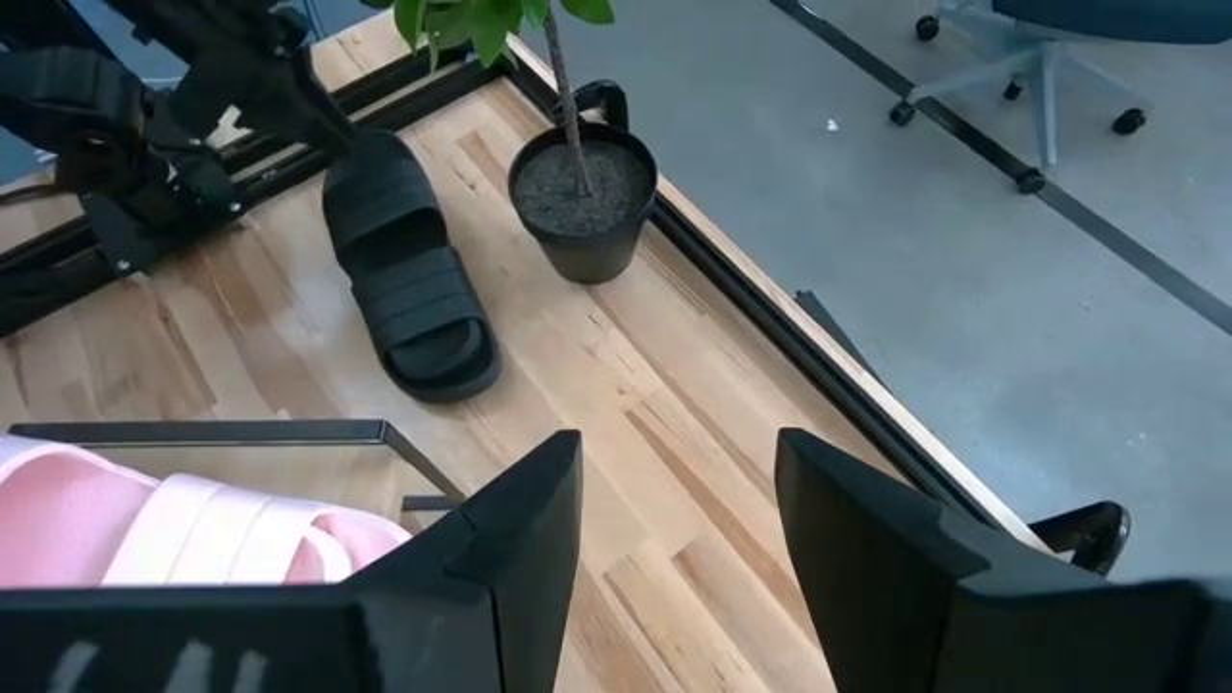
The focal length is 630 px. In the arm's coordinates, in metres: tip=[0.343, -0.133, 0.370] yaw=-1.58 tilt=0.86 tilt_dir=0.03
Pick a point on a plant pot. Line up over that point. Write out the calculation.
Plant pot: at (588, 241)
Where the gripper would land: (665, 633)
Offset right in the picture ≈ -0.057 m
Offset up in the picture ≈ 0.276 m
Picture right, in the arm's axes = (cos(yaw), sin(yaw)) = (cos(-1.58), sin(-1.58)) = (-0.009, -1.000)
Picture up, in the arm's axes = (-sin(yaw), cos(yaw)) = (1.000, -0.009)
Move = offset right × picture right + offset up × picture up = -0.057 × (-0.009, -1.000) + 0.276 × (1.000, -0.009) = (0.277, 0.055) m
Target = tip + move = (0.343, -0.133) + (0.277, 0.055) = (0.620, -0.078) m
Length of the move = √(0.277² + 0.055²) = 0.282 m
Lined up to begin with (within 0.02 m)? 0.282 ≥ 0.02, so no
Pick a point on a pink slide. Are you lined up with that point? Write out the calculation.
Pink slide: at (104, 528)
Where the gripper would land: (665, 633)
Offset right in the picture ≈ -0.255 m
Offset up in the picture ≈ 0.026 m
Picture right, in the arm's axes = (cos(yaw), sin(yaw)) = (cos(-1.58), sin(-1.58)) = (-0.009, -1.000)
Picture up, in the arm's axes = (-sin(yaw), cos(yaw)) = (1.000, -0.009)
Move = offset right × picture right + offset up × picture up = -0.255 × (-0.009, -1.000) + 0.026 × (1.000, -0.009) = (0.028, 0.255) m
Target = tip + move = (0.343, -0.133) + (0.028, 0.255) = (0.371, 0.122) m
Length of the move = √(0.028² + 0.255²) = 0.257 m
Lined up (within 0.02 m)? 0.257 ≥ 0.02, so no
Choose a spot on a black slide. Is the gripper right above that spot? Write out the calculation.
Black slide: at (434, 339)
Where the gripper would land: (665, 633)
Offset right in the picture ≈ -0.183 m
Offset up in the picture ≈ 0.212 m
Picture right, in the arm's axes = (cos(yaw), sin(yaw)) = (cos(-1.58), sin(-1.58)) = (-0.009, -1.000)
Picture up, in the arm's axes = (-sin(yaw), cos(yaw)) = (1.000, -0.009)
Move = offset right × picture right + offset up × picture up = -0.183 × (-0.009, -1.000) + 0.212 × (1.000, -0.009) = (0.214, 0.181) m
Target = tip + move = (0.343, -0.133) + (0.214, 0.181) = (0.557, 0.048) m
Length of the move = √(0.214² + 0.181²) = 0.280 m
Lined up (within 0.02 m)? 0.280 ≥ 0.02, so no
